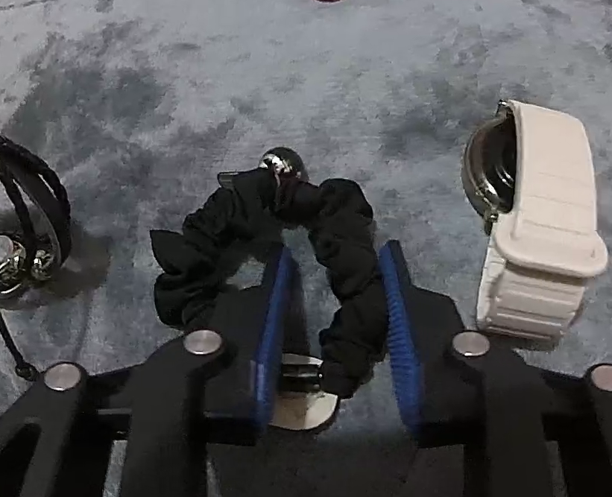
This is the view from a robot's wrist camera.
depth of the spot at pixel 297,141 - 14.6 cm.
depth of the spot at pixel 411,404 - 7.4 cm.
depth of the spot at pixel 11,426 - 6.0 cm.
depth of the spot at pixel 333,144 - 14.5 cm.
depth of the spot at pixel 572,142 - 10.3 cm.
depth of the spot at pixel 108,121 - 15.1 cm.
